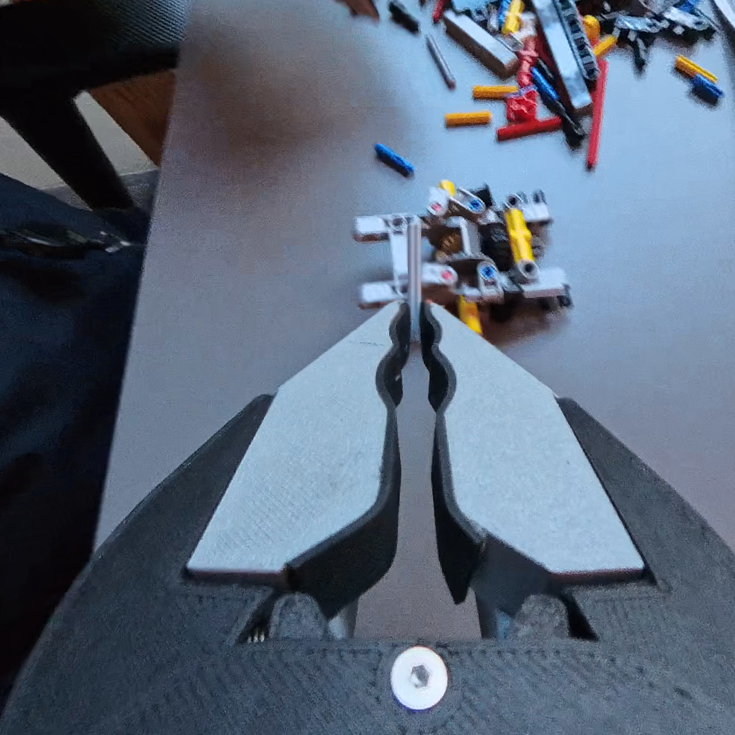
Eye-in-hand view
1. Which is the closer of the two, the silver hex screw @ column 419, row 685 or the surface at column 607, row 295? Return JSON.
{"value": "silver hex screw @ column 419, row 685"}
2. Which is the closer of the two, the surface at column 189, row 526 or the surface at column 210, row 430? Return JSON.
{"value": "surface at column 189, row 526"}
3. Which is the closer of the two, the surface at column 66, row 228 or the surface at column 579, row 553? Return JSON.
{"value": "surface at column 579, row 553"}
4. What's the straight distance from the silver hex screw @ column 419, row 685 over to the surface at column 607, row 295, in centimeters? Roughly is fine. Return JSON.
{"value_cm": 18}
